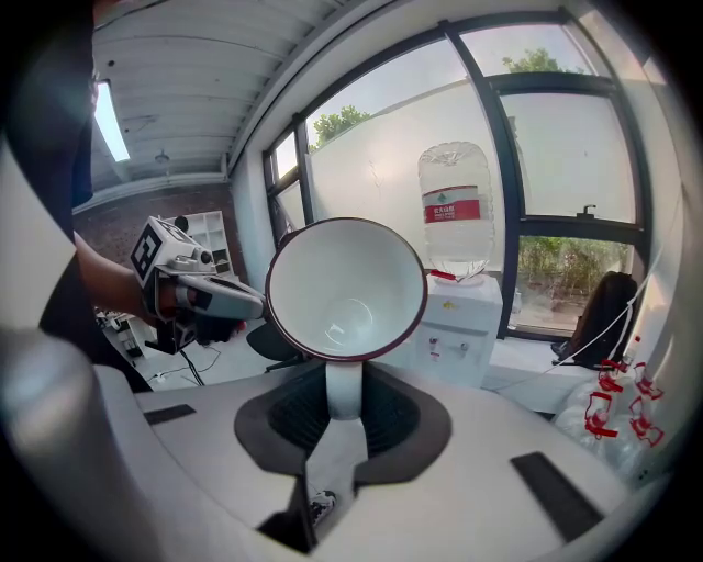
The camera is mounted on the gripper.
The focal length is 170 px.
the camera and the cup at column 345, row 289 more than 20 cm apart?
no
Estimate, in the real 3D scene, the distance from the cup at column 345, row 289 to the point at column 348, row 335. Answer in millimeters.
My estimate is 28 mm.
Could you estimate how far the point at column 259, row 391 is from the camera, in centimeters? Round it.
Around 6 cm.
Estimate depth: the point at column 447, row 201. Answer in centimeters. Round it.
About 44 cm.
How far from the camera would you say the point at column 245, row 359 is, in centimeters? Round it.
Maybe 152 cm.
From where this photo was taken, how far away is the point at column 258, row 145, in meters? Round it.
It's roughly 1.87 m from the lens.
